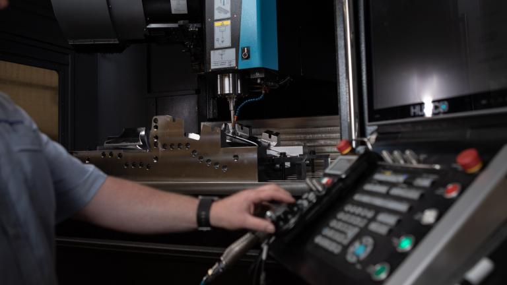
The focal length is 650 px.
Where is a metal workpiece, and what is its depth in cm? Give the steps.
Pixel: (178, 156)
Endpoints: (72, 154), (256, 158)
Apparent size = √((256 − 72)² + (158 − 154)²) = 184 px
True size ≈ 51.1 cm
Depth = focal length × true size / apparent size = 650 × 51.1 / 184 = 180.5 cm
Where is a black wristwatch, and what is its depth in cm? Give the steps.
Pixel: (204, 212)
Endpoints: (202, 230), (206, 196)
Apparent size = √((206 − 202)² + (230 − 196)²) = 34 px
True size ≈ 7.1 cm
Depth = focal length × true size / apparent size = 650 × 7.1 / 34 = 135.7 cm
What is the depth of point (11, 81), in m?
2.43
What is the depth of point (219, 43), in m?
2.00
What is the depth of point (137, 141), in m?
1.92
